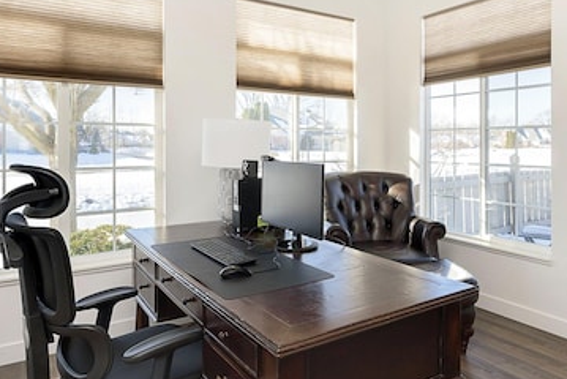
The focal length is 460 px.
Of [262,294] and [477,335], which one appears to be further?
[477,335]

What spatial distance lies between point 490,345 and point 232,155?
2.11m

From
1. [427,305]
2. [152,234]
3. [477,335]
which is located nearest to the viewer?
[427,305]

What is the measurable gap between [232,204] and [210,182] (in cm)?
78

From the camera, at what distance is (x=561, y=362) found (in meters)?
2.79

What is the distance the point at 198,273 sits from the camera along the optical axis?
1898 millimetres

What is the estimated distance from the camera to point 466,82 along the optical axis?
147 inches

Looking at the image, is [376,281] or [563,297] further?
[563,297]

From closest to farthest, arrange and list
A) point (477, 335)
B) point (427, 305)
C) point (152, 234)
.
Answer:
point (427, 305) → point (152, 234) → point (477, 335)

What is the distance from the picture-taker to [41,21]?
287 centimetres

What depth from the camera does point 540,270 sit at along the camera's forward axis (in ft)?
10.6

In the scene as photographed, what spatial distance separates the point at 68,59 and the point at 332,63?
85.9 inches

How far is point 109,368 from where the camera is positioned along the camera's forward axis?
164cm

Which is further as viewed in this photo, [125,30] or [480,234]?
[480,234]

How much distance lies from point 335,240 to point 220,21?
1875 mm

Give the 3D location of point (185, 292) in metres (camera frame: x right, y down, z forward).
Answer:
(-0.39, 0.41, 1.96)

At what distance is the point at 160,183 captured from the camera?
338cm

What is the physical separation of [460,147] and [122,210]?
2.75m

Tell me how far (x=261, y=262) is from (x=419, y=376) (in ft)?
2.55

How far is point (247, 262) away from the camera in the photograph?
2.04 meters

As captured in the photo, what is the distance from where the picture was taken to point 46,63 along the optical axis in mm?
2907

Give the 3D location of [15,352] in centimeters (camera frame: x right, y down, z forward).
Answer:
(-159, 96, 298)

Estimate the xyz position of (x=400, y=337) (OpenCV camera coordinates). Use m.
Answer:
(0.41, 0.50, 1.61)
